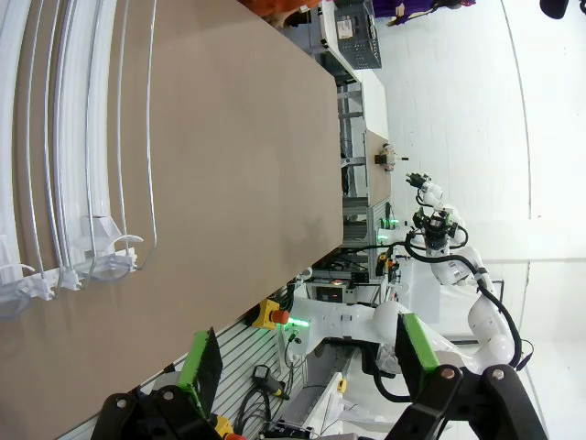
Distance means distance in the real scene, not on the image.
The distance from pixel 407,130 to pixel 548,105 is 2.03 m.
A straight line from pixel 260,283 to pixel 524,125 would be 4.37 m long.
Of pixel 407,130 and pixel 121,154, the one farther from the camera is pixel 407,130.
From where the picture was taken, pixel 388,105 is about 4.12 m away.
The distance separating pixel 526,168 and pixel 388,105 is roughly 2.03 m.
